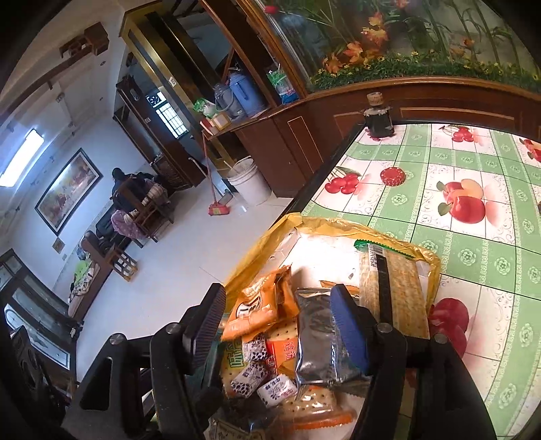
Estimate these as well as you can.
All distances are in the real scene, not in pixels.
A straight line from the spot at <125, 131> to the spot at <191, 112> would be 10 ft long.
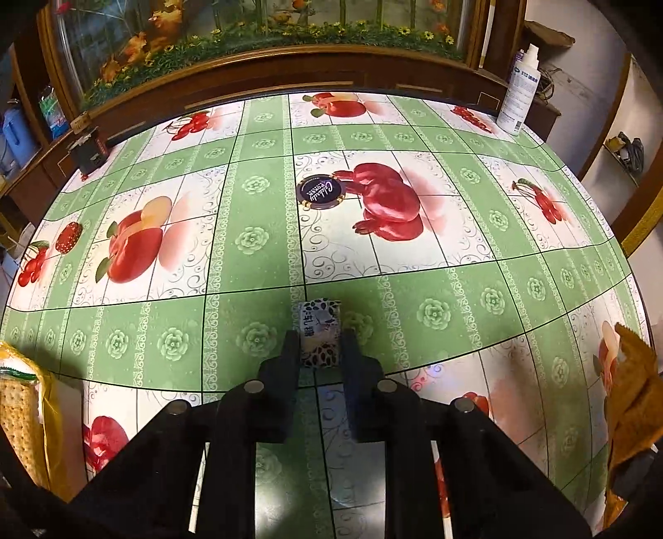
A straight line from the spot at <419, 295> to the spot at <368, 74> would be 3 ft long.
